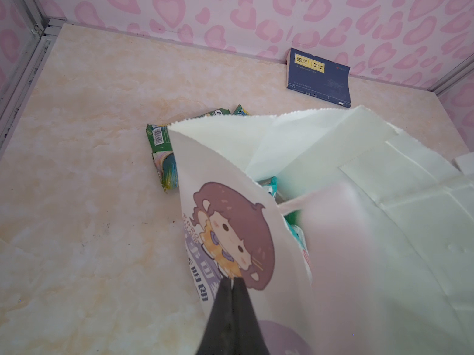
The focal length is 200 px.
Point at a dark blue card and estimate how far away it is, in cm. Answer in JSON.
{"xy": [319, 77], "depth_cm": 56.4}
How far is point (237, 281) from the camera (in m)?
0.089
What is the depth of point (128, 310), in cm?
27.6
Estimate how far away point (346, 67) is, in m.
0.591
